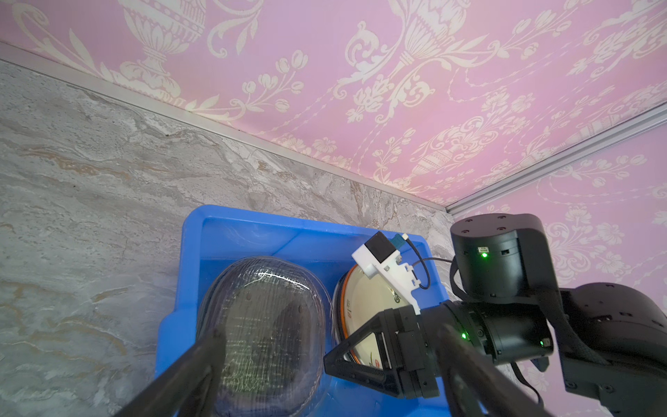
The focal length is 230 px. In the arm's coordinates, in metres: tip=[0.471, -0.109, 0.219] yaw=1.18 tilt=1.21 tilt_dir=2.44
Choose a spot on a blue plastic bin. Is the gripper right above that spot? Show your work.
Blue plastic bin: pixel (225, 235)
Where the gripper would land: (199, 365)
Offset right in the picture ≈ -0.022 m (as if seen from straight overhead; perspective puts the point's pixel right of the landing spot)
Offset up in the picture ≈ 0.095 m
Picture right, in the arm's axes = (cos(yaw), sin(yaw)) = (cos(1.18), sin(1.18)) = (0.381, 0.925)
Picture up, in the arm's axes = (-sin(yaw), cos(yaw)) = (-0.925, 0.381)
Move = offset right × picture right + offset up × picture up = -0.022 × (0.381, 0.925) + 0.095 × (-0.925, 0.381) = (-0.096, 0.016) m
New position = tip + move = (0.471, -0.109) + (-0.096, 0.016) = (0.375, -0.093) m
Length of the move = √((-0.096)² + 0.016²) = 0.097 m
Lined up (within 0.02 m)? 0.097 ≥ 0.02, so no
